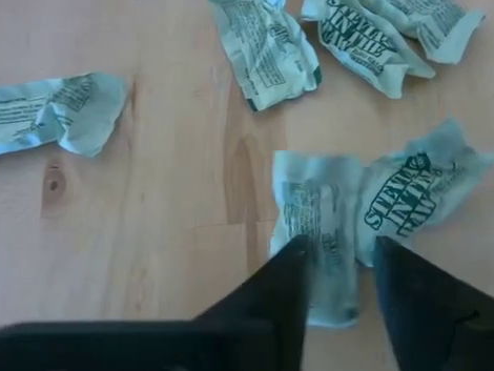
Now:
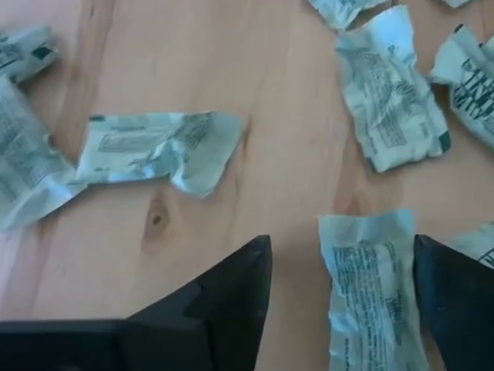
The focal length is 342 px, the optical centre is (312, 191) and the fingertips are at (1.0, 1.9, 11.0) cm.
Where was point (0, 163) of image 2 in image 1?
out of view
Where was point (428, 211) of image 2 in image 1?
[310, 142]
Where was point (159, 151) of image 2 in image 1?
[40, 117]
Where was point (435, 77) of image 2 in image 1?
[304, 15]
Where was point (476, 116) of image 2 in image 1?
[345, 48]
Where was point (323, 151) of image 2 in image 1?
[208, 101]
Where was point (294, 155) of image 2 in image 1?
[182, 107]
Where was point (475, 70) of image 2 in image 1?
[339, 5]
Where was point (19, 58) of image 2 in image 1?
out of view
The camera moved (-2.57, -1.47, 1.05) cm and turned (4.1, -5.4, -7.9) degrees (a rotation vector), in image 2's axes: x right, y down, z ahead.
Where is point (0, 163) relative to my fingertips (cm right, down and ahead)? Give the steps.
Same point in image 1: out of view, so can't triangulate
Depth ~ 11.5 cm
Right of the camera = (x - centre x) * depth / focal length = (0 - 312) * 11.5 / 342 = -10.5 cm
Down from the camera = (y - centre y) * depth / focal length = (163 - 191) * 11.5 / 342 = -0.9 cm
Offset = (right, down, depth) - fingertips = (-10.5, -0.9, 11.5) - (1.0, 1.9, 11.0) = (-11.5, -2.8, 0.5) cm
Between the fingers? no
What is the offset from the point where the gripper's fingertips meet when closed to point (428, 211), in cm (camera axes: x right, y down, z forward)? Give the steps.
Same point in image 1: (310, 142)
Lens distortion: small
Corrected for the turn = (310, 142) rotated by (-4.1, 5.4, 7.9) degrees = (347, 169)
Shift in x = 347 - 428 = -81 px
Pixels from centre = 347 - 312 = 35 px
Depth = (focal length * move right - pixels from centre * move ahead) / shift = (342 * (-2.57) - 35 * 1.05) / (-81) = (-878.94 - 36.75) / (-81) = -915.69 / (-81) = 11.3 cm
Right of the camera = (x - centre x) * depth / focal length = (428 - 312) * 11.3 / 342 = 3.8 cm
Down from the camera = (y - centre y) * depth / focal length = (211 - 191) * 11.3 / 342 = 0.7 cm
Offset = (right, down, depth) - fingertips = (3.8, 0.7, 11.3) - (1.0, 1.9, 11.0) = (2.8, -1.2, 0.3) cm
Between the fingers? maybe
